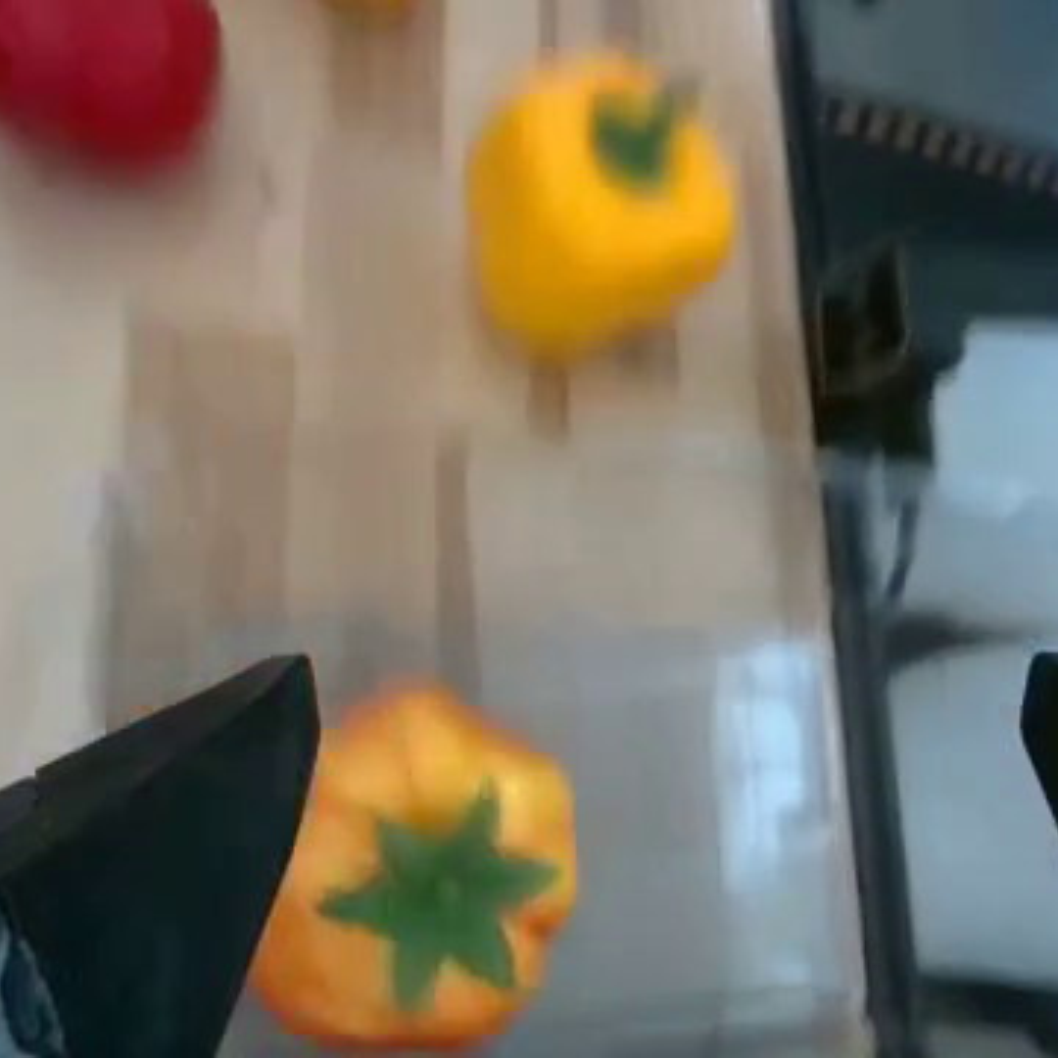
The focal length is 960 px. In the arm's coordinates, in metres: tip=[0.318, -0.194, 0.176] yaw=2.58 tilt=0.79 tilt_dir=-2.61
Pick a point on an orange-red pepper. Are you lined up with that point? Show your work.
Orange-red pepper: pixel (415, 894)
Spot straight below the gripper: (413, 785)
Offset right in the picture ≈ 0.002 m
Offset up in the picture ≈ -0.022 m
Picture right, in the arm's axes = (cos(yaw), sin(yaw)) = (cos(2.58), sin(2.58)) = (-0.846, 0.533)
Picture up, in the arm's axes = (-sin(yaw), cos(yaw)) = (-0.533, -0.846)
Move = offset right * picture right + offset up * picture up = 0.002 * (-0.846, 0.533) + (-0.022) * (-0.533, -0.846) = (0.010, 0.020) m
Goal = tip + move = (0.318, -0.194) + (0.010, 0.020) = (0.328, -0.174) m
Distance to move = sqrt(0.010^2 + 0.020^2) = 0.022 m
Lined up (within 0.02 m)? 0.022 >= 0.02, so no
